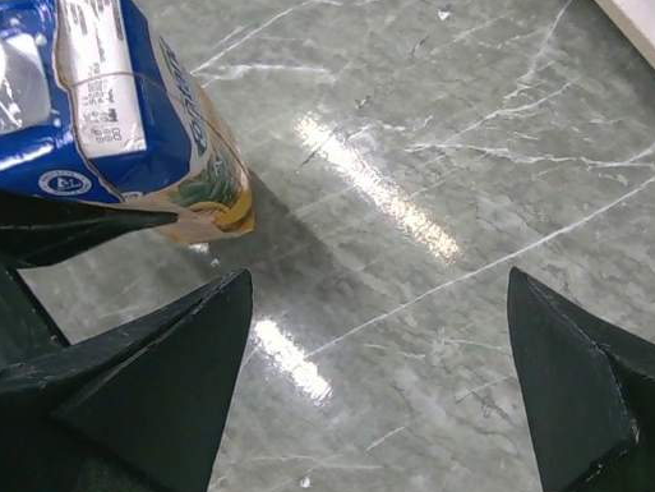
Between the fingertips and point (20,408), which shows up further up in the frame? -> the fingertips
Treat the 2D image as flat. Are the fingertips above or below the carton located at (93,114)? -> below
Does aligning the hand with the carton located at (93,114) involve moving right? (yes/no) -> no
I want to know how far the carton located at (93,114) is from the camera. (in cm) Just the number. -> 18.3
